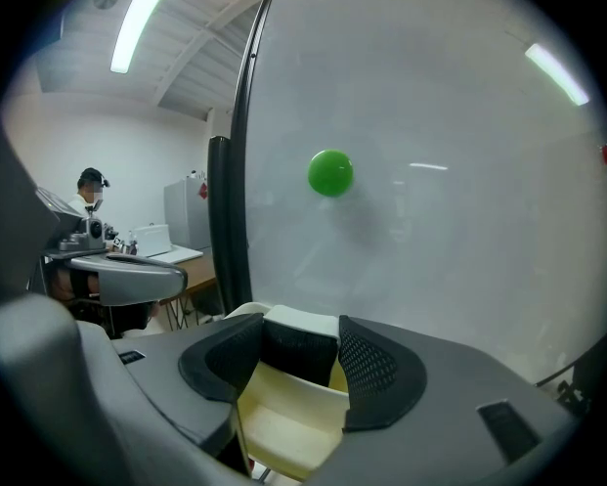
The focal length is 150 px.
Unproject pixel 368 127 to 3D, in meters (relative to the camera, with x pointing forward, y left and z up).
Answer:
(0.082, -0.045, 0.080)

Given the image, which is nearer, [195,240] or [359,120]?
[359,120]

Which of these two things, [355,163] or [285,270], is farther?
[285,270]

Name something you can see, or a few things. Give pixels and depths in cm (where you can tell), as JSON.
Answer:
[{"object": "eraser", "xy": [300, 334], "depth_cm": 8.7}, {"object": "box", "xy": [284, 420]}]

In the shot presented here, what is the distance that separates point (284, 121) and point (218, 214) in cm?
10.2

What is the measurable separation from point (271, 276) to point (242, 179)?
0.299 feet

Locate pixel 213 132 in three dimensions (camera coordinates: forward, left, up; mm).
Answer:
(1986, 1574, 1933)

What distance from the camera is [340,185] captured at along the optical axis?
9.0 centimetres

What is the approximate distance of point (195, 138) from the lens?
6.218 feet

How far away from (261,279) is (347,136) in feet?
0.450

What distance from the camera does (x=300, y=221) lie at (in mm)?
112

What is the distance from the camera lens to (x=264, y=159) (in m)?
0.113

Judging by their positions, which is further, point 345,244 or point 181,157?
point 181,157

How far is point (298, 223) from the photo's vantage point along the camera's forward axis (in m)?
0.113

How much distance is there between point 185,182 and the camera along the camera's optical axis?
1467 mm

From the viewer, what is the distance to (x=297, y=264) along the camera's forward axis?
120mm

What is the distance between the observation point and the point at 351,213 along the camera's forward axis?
98 millimetres

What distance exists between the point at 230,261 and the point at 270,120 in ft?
0.449
